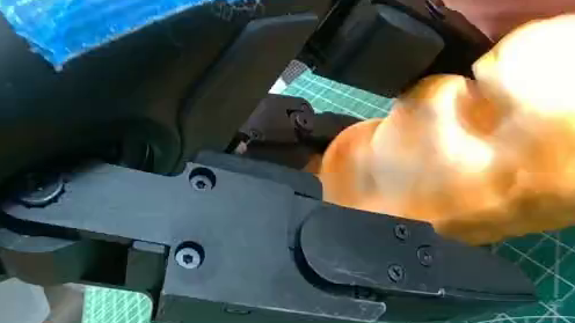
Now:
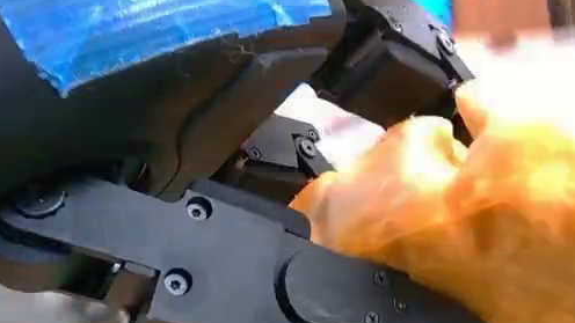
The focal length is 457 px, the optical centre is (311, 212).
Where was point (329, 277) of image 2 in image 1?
moved
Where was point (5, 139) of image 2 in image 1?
on the gripper
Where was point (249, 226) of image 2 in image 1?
moved
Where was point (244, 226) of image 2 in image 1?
moved
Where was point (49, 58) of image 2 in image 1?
moved
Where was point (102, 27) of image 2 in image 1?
moved
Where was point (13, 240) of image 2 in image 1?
on the gripper
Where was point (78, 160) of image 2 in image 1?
on the gripper
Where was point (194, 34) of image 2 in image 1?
moved
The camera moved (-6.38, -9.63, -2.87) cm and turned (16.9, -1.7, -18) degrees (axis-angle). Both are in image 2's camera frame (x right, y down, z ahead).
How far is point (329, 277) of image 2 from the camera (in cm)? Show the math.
Match in image 1: it moved, so can't triangulate
Depth by eye ≈ 8.0 cm
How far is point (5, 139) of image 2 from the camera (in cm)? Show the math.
Match in image 1: it moves with the camera, so can't triangulate
Depth by eye ≈ 5.2 cm
